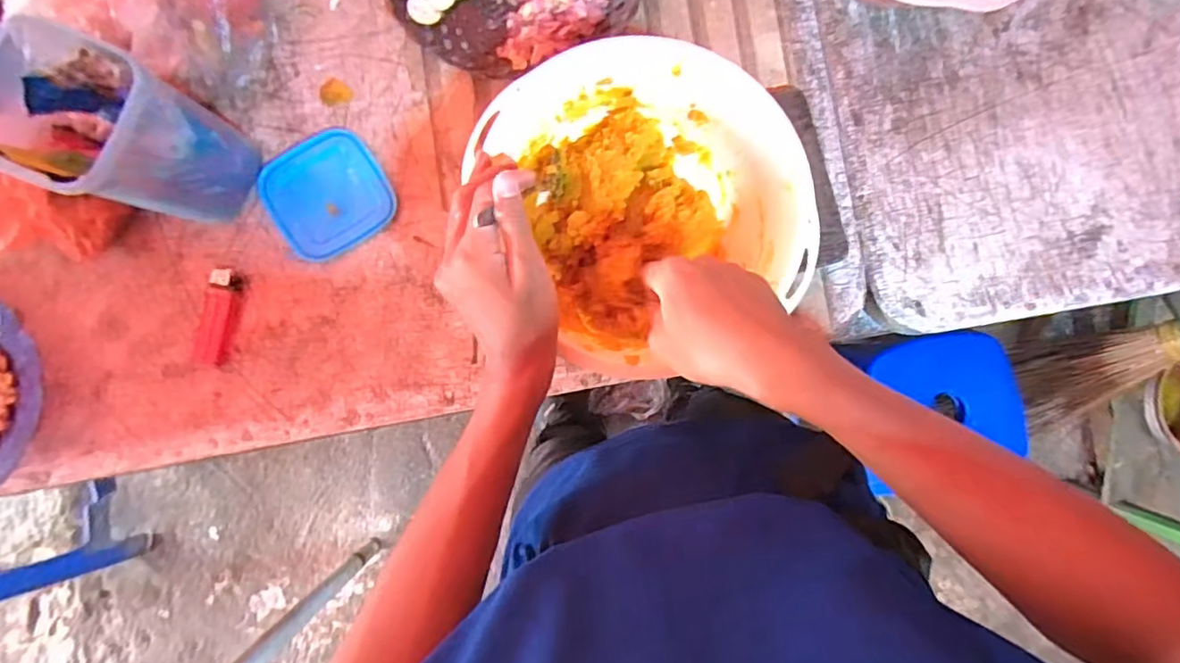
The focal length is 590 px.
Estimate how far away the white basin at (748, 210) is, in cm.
47.6
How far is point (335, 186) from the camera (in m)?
0.513
